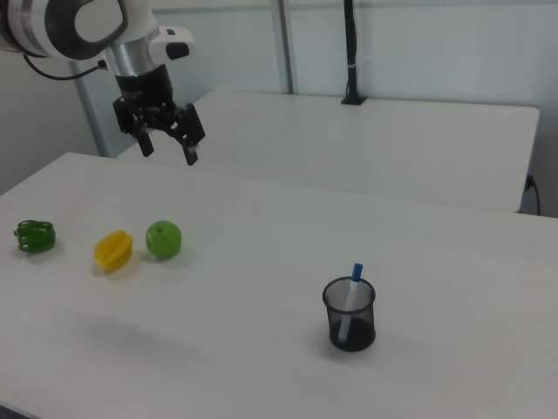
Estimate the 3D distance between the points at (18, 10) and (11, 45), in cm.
6.5
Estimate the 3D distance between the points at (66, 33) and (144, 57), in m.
0.13
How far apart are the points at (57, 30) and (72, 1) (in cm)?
3.9
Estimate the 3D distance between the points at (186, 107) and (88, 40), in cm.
18.8
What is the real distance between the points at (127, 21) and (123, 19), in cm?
2.7
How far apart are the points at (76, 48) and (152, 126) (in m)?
0.21
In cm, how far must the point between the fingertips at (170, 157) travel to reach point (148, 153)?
4.3
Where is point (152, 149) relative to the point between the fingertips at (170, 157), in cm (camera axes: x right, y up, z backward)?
-3.6, 1.5, -2.0
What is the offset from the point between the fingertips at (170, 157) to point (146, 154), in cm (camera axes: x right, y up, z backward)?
-4.2, 0.6, -1.1
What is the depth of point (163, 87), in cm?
78.3
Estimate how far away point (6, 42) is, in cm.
67.6
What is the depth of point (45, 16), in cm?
60.9
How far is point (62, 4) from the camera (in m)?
0.61
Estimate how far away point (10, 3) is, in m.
0.64
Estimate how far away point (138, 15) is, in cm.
70.7
